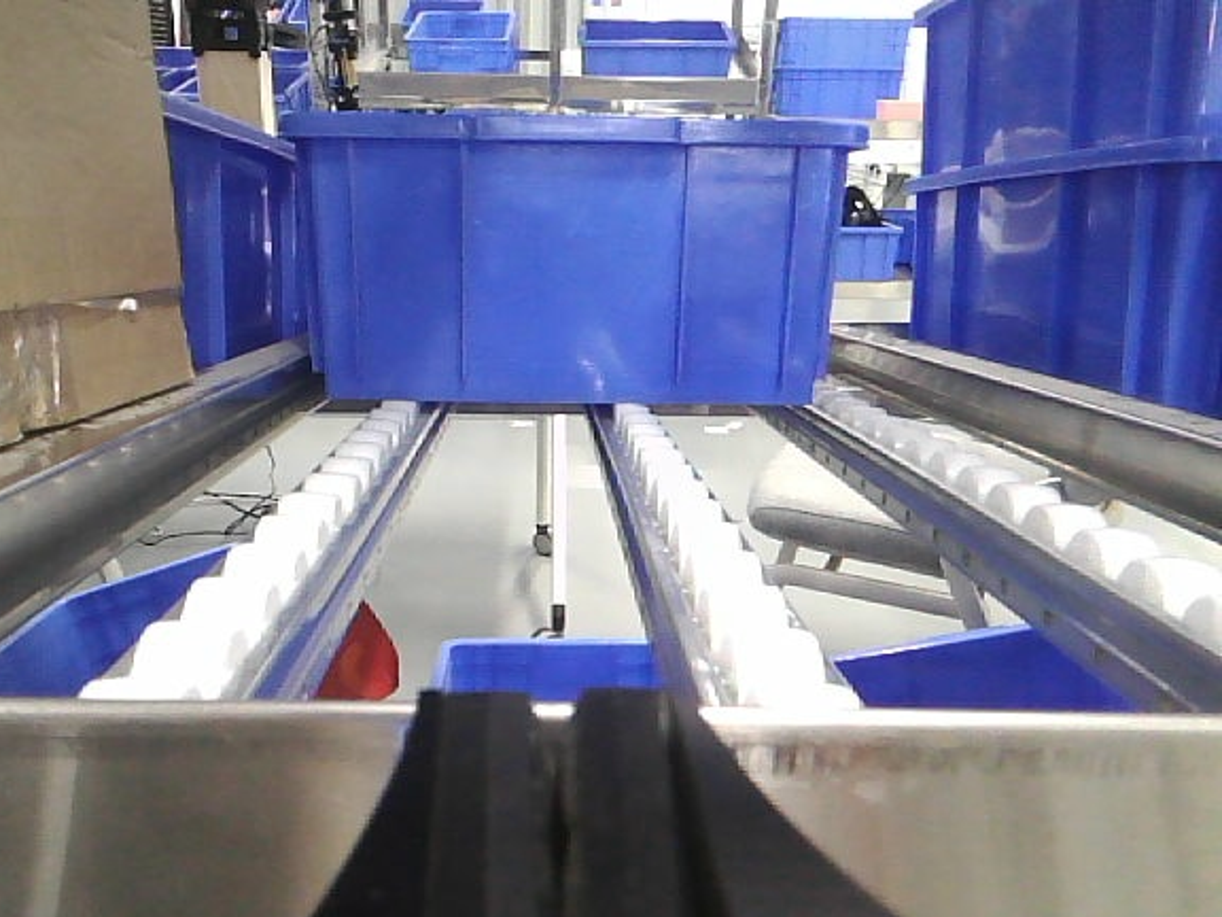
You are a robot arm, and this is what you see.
[request] Tell me the width of the blue bin in the real world.
[reply] 18.2 centimetres
[request] Length of the blue bin?
[reply] 33.5 centimetres
[request] Which is nearest the camera out of the carton and the rail?
[reply] the carton
[request] Identify whichever of the white roller tracks and the blue bin lies farther from the camera.
[reply] the blue bin
